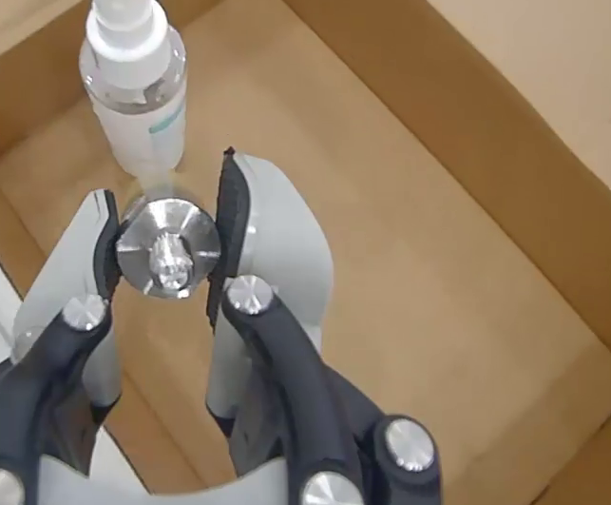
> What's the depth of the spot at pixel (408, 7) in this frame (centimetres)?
21.6 cm.
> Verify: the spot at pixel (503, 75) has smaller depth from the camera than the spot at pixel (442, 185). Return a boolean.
True
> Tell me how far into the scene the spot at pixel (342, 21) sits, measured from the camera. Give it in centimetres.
24.6 cm.
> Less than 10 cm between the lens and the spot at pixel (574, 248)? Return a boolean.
False
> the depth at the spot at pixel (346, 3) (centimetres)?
23.7 cm.
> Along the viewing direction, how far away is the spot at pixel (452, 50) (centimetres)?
21.7 cm.
